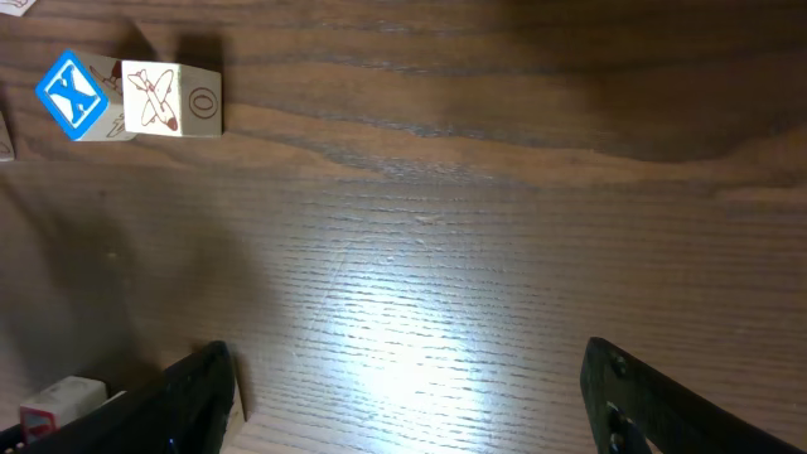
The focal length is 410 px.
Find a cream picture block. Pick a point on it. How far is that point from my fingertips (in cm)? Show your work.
Where the fingertips would meet: at (398, 375), depth ≈ 9.5 cm
Cream picture block: at (172, 90), depth ≈ 17.0 cm
Ahead = object depth − fingertip depth = 17.0 − 9.5 = 7.5 cm
Right of the fingertips ≈ -9.5 cm
Down from the fingertips ≈ -9.2 cm
Total distance = √(ahead² + right² + down²) = √(7.5² + (-9.5)² + (-9.2)²) = 15.2 cm
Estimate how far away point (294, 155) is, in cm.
19.7
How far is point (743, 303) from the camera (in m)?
0.17
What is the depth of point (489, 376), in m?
0.20
